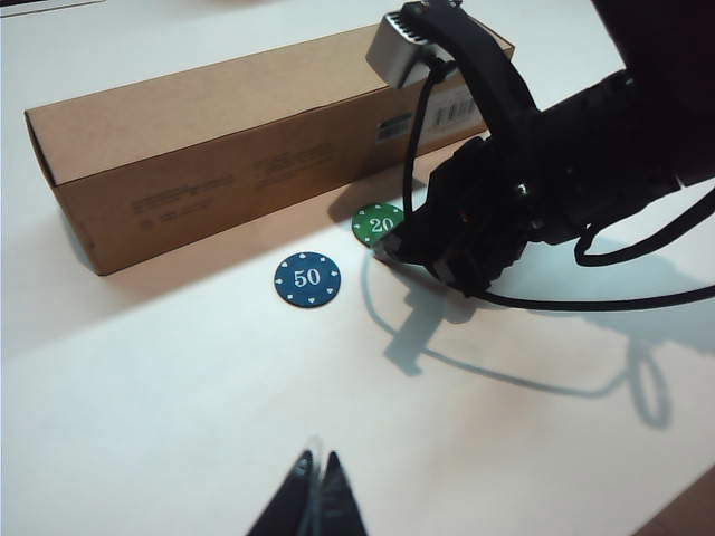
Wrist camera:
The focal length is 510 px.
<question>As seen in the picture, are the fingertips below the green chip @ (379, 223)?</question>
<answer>yes</answer>
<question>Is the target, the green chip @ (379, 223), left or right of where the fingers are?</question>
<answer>right</answer>
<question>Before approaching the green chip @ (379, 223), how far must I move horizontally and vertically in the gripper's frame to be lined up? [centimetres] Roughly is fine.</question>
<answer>1 cm right and 5 cm down</answer>
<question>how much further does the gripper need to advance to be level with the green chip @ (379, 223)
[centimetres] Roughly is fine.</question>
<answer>23 cm</answer>
